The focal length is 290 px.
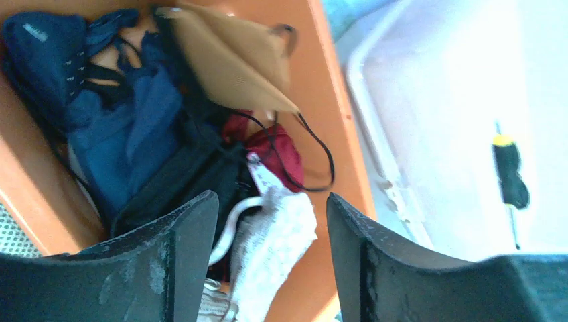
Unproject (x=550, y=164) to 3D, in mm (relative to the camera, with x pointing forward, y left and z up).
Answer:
(510, -478, -2)

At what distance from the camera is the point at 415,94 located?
0.289 meters

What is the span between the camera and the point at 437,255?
0.071 metres

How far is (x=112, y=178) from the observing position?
0.719 ft

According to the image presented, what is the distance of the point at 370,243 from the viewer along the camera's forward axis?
0.267 ft

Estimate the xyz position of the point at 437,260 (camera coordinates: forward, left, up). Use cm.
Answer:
(6.5, -3.5, -2.2)

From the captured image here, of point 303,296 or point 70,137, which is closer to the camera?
point 70,137

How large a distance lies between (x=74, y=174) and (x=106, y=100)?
0.223ft

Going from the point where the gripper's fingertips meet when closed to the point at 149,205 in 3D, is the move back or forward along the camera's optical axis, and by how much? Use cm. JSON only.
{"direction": "forward", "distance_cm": 5.5}

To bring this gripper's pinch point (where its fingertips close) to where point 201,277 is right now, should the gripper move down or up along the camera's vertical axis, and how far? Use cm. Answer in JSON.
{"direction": "down", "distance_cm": 2.9}

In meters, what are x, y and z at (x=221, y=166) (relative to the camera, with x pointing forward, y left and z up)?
(0.243, 0.052, -0.003)

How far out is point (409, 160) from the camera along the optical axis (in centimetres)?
35.3

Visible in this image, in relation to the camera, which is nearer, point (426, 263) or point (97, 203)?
point (426, 263)

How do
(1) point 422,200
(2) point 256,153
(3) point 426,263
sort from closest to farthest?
(3) point 426,263 → (2) point 256,153 → (1) point 422,200

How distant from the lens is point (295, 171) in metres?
0.334

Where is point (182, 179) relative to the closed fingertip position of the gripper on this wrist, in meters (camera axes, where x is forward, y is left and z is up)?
(0.071, 0.071, 0.005)

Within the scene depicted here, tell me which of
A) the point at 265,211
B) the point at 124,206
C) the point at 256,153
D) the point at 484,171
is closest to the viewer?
the point at 124,206

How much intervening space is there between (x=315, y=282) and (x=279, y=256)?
0.341 ft

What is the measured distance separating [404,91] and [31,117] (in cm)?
32.4

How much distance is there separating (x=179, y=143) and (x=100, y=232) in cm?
9.0

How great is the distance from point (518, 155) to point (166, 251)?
388 mm

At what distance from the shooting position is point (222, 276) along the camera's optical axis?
249 mm

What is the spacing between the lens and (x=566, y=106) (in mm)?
446

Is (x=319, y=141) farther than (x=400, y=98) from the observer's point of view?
Yes

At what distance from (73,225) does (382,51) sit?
12.00 inches

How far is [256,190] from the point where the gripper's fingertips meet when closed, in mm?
112

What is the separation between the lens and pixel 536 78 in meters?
0.430
